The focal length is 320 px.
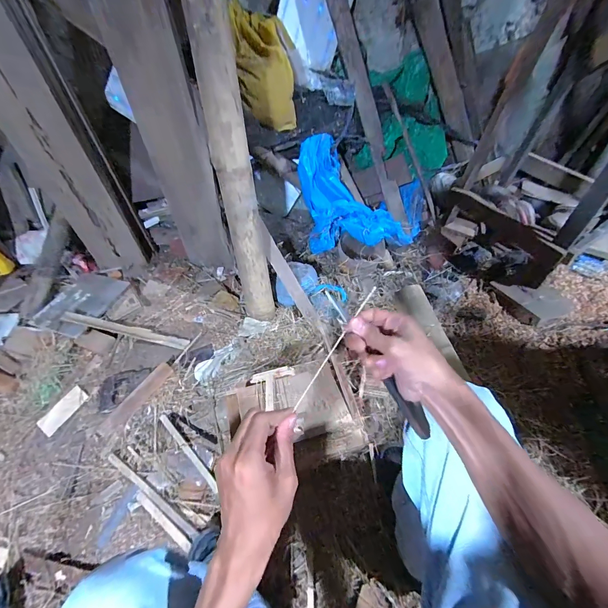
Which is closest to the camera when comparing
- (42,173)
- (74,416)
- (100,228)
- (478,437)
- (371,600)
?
(478,437)

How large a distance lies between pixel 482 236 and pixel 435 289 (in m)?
0.267

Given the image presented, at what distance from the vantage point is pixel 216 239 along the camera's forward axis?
1.029 meters

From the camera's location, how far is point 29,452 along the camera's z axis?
30.87 inches

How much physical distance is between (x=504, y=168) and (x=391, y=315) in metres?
1.097

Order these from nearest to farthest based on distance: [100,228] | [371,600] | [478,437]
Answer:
[478,437], [371,600], [100,228]

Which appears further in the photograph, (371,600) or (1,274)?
(1,274)

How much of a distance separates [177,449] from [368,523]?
46.5cm

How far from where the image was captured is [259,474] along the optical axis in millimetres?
274

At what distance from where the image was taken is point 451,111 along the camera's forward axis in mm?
1040

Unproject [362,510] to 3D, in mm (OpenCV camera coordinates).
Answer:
(125, 438, 679)

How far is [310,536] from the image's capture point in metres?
0.660

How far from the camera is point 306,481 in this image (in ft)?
2.307

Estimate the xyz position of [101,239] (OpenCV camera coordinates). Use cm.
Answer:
(-67.1, -21.3, 105.9)

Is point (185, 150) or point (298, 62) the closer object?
point (185, 150)

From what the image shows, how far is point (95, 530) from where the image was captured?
70.3 cm

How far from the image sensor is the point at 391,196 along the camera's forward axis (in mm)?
1016

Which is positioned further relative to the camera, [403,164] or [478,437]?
[403,164]

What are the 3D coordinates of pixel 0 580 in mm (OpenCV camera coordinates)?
(-602, 549, 636)

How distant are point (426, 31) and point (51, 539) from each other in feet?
5.284

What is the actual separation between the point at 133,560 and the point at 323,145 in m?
0.940

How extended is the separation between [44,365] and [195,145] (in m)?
0.733

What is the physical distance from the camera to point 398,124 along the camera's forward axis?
3.102 feet
